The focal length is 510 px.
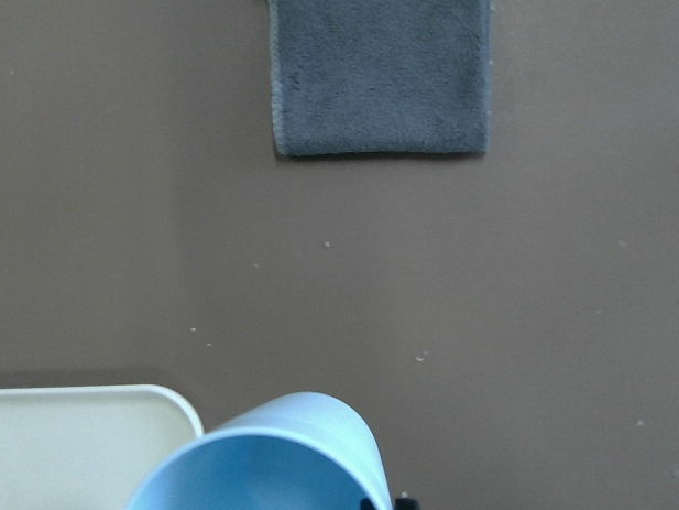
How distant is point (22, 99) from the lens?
1.066 ft

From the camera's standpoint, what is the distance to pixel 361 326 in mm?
295

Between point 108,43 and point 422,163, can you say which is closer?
point 422,163

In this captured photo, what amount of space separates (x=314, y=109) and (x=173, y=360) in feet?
0.560

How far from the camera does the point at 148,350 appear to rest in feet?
1.017

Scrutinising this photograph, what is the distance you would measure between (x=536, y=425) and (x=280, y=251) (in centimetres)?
17.5

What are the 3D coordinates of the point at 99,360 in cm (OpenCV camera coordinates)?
(-14.7, 6.5, 31.3)

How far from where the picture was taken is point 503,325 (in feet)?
0.938

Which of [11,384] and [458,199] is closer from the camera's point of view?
[458,199]

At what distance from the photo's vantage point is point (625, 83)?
0.282 m

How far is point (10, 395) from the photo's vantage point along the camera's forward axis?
1.040 ft

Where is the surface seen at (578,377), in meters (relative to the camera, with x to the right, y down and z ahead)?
(0.132, 0.068, 0.280)

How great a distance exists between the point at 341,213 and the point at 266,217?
4.5 centimetres

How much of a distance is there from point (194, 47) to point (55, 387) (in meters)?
0.223

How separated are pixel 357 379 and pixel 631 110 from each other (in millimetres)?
216

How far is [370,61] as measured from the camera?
0.950 feet

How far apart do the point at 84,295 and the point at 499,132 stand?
0.878 feet

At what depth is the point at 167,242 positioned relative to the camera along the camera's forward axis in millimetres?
311

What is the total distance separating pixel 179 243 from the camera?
0.310 meters

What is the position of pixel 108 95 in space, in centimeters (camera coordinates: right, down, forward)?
(-14.4, -10.0, 31.8)
